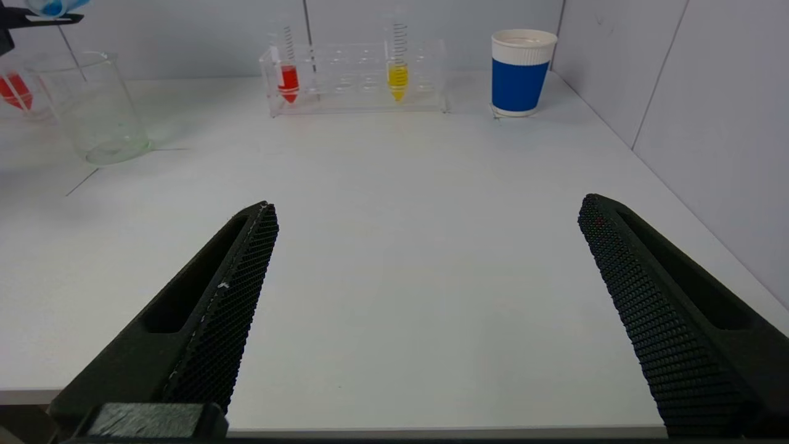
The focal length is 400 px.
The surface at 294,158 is 0.00 m above the table.
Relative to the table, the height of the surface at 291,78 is 0.04 m.
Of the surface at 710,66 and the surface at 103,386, the surface at 710,66 is lower.
